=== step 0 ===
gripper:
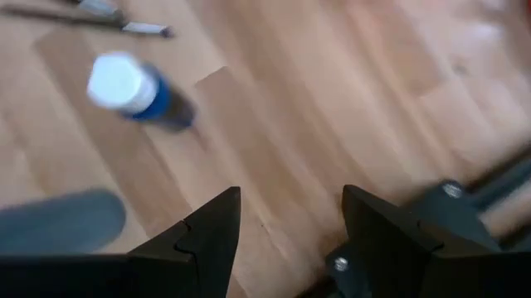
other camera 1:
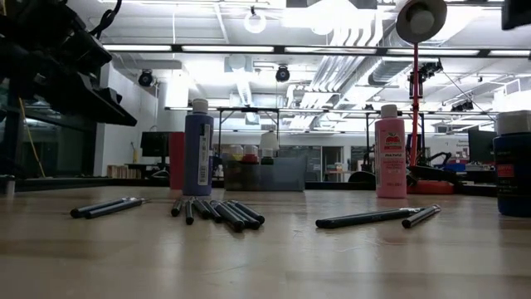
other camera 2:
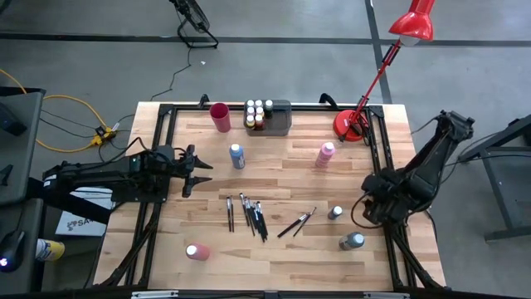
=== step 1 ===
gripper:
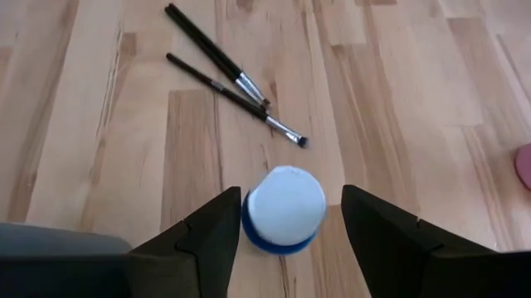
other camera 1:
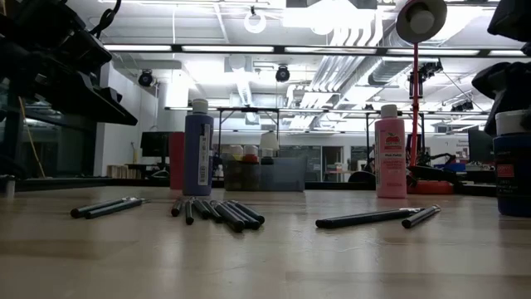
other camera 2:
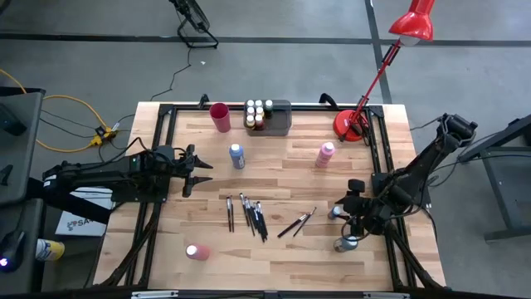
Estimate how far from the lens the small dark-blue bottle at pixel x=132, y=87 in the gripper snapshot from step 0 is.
About 13.0 cm.
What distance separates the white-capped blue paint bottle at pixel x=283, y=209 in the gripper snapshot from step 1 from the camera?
About 8.9 cm.
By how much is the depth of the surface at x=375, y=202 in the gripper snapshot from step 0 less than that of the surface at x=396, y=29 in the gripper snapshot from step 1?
17.2 cm.
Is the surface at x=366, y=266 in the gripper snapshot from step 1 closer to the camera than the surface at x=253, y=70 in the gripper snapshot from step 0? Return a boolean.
True
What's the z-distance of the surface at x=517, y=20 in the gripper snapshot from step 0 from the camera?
About 24.5 cm.
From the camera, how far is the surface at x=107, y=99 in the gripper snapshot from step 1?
About 21.5 cm.
